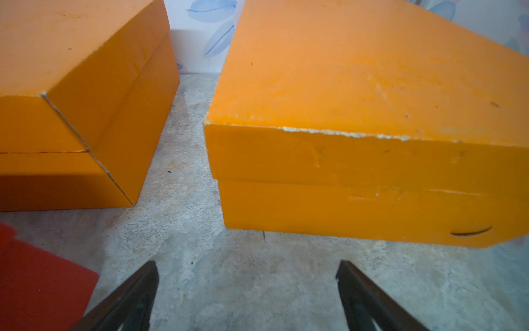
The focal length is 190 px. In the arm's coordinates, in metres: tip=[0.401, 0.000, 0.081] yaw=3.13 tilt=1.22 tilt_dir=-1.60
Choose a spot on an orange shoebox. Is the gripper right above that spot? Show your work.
Orange shoebox: pixel (366, 123)
Going straight down, the gripper lands at: (250, 298)
Gap right in the picture ≈ 0.053 m
Gap up in the picture ≈ 0.049 m
Picture right, in the arm's axes = (cos(yaw), sin(yaw)) = (cos(3.13), sin(3.13)) = (-1.000, 0.012)
Picture up, in the arm's axes = (-sin(yaw), cos(yaw)) = (-0.012, -1.000)
Move = gap right · picture right + gap up · picture up = 0.053 · (-1.000, 0.012) + 0.049 · (-0.012, -1.000) = (-0.054, -0.048) m
New position = tip + move = (0.401, 0.000) + (-0.054, -0.048) = (0.347, -0.048) m
Distance to move = √((-0.054)² + (-0.048)²) = 0.072 m
Lined up (within 0.02 m)? 0.072 ≥ 0.02, so no
